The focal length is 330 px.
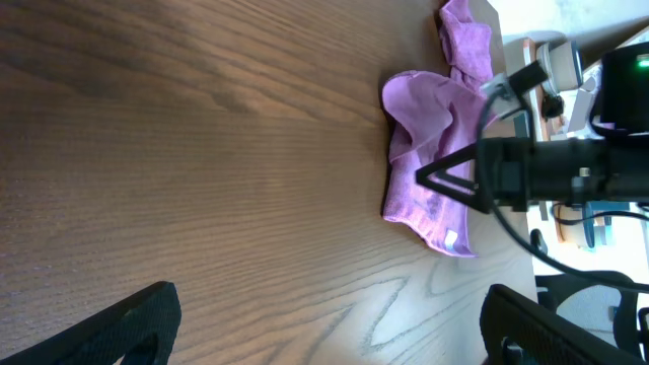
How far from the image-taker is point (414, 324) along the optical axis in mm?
397

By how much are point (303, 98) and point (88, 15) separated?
0.163 m

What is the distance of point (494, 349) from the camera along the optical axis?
0.088 m

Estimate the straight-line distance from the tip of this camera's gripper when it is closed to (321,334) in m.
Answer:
0.214

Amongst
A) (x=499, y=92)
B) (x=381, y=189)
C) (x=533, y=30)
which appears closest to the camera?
(x=499, y=92)

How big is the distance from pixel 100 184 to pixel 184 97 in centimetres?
7.5

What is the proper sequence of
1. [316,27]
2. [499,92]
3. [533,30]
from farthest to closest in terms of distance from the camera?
[533,30] > [316,27] > [499,92]

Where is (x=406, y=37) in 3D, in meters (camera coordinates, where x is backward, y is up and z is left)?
(-0.462, 0.206, -0.111)

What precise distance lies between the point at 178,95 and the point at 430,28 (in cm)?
45.2

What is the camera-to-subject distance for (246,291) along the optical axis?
9.30 inches

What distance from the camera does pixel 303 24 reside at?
30.9 cm

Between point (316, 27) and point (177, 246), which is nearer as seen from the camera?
point (177, 246)

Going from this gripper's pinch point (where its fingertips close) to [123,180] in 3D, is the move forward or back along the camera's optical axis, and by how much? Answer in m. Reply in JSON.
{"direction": "forward", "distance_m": 0.091}

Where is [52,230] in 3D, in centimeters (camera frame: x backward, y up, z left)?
(-16.1, -2.3, 13.6)

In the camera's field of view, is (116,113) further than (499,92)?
No

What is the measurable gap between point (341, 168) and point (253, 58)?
130 millimetres

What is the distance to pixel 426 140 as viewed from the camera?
388mm

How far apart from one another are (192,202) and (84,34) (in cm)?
11.0

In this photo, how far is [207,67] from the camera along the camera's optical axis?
232mm

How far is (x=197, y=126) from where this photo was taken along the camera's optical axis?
22.2cm

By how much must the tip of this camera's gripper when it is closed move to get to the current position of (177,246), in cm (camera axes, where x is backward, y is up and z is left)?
(-10.9, -0.6, 9.2)

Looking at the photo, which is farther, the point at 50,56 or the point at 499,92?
the point at 499,92

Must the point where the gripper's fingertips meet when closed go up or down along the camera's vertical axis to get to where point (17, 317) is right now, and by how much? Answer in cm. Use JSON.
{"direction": "down", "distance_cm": 2.8}

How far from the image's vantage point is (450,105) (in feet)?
1.409

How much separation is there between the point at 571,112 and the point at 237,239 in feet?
4.354

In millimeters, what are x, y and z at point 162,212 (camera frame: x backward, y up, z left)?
(-200, -18, 100)

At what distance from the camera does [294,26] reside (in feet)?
0.983
